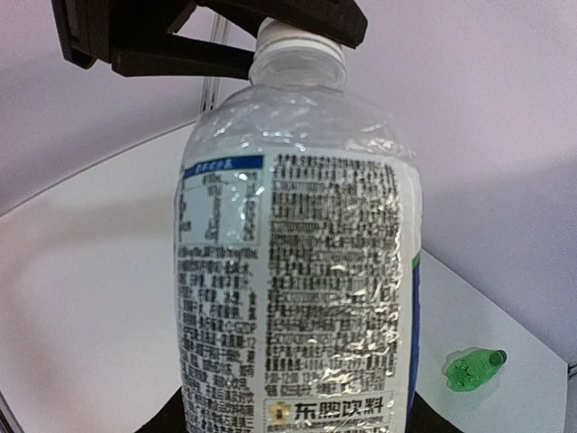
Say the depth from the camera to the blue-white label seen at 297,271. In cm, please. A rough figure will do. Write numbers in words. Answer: five centimetres
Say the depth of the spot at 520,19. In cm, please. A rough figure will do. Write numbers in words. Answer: thirty-two centimetres
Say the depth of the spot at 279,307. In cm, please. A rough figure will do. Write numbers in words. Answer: five centimetres
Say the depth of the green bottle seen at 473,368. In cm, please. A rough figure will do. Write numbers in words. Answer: thirty-seven centimetres
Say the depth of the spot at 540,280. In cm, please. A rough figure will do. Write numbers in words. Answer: forty-seven centimetres
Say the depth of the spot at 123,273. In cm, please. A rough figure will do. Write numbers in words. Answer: forty centimetres
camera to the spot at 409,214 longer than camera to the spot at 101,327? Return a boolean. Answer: false
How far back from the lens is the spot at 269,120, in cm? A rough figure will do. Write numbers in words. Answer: six centimetres
